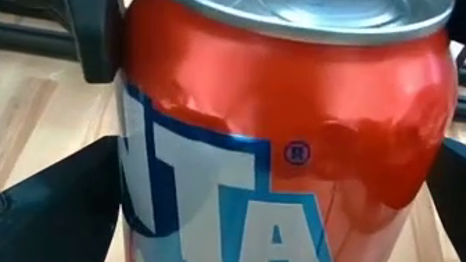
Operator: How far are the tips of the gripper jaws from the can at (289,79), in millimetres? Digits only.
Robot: 48
